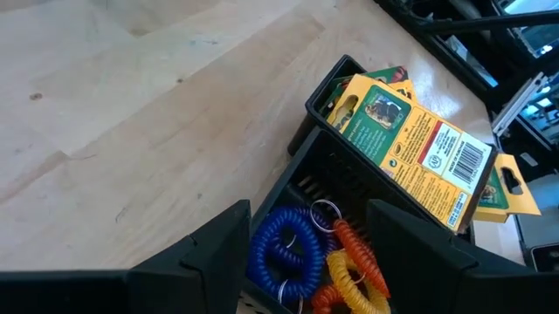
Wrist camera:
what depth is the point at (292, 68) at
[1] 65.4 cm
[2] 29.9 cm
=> [2]
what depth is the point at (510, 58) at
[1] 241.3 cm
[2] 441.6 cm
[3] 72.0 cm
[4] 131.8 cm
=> [3]
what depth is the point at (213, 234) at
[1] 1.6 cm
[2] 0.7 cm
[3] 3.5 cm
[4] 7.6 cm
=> [4]
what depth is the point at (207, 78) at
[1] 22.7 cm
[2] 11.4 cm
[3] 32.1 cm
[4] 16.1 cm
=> [1]
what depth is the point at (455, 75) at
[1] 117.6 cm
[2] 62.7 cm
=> [2]
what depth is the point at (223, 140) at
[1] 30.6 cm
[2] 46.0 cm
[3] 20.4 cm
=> [3]
